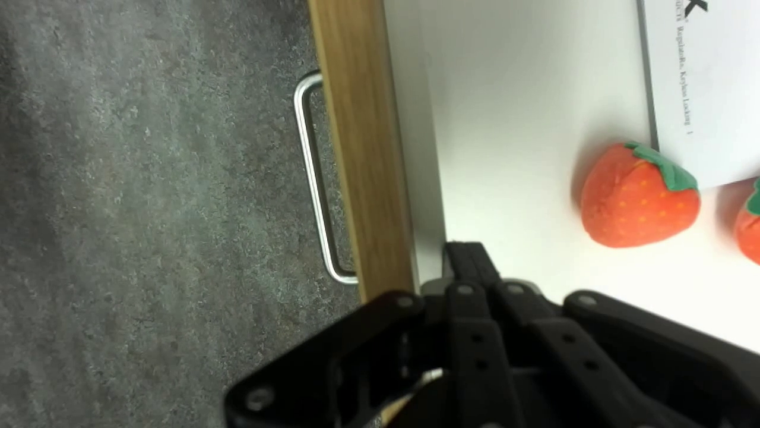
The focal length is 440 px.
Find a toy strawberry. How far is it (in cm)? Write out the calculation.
Position in the image: (638, 195)
Edge pixels: (609, 246), (665, 160)
Size in the image = √((665 - 609)² + (246 - 160)²) = 103 px
Physical size ≈ 4.9 cm
Depth = focal length · physical size / size in the image = 440 · 4.9 / 103 = 20.9 cm
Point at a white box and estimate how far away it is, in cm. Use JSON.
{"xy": [706, 77], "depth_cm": 22.0}
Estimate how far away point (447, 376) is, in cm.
9.5
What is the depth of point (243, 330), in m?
1.175
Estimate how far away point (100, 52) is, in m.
0.961
